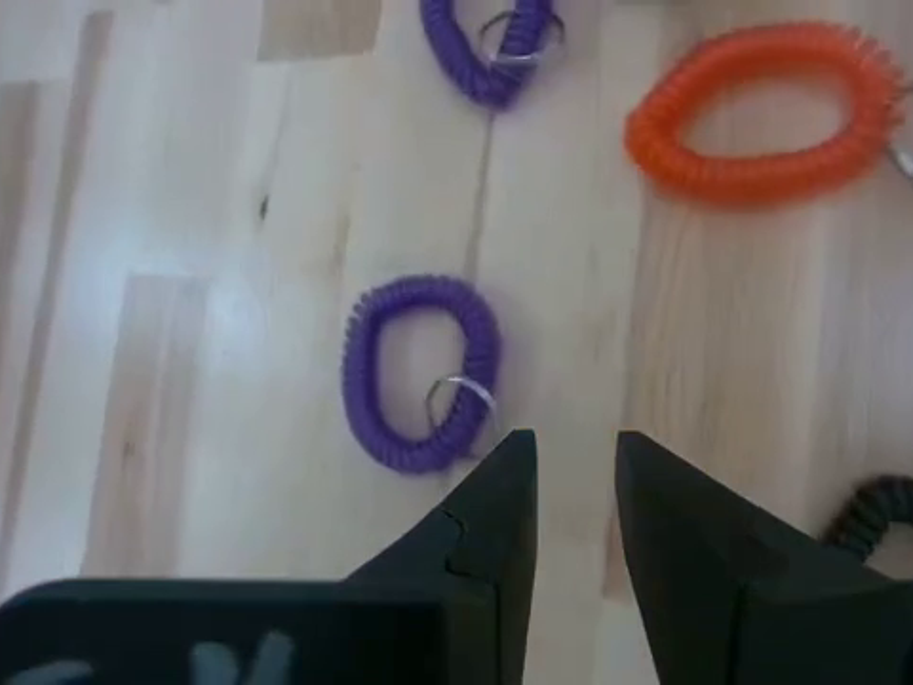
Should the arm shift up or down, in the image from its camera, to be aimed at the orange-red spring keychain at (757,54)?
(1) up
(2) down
1
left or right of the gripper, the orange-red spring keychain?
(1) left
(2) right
2
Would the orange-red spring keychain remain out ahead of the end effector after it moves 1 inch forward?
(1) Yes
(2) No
1
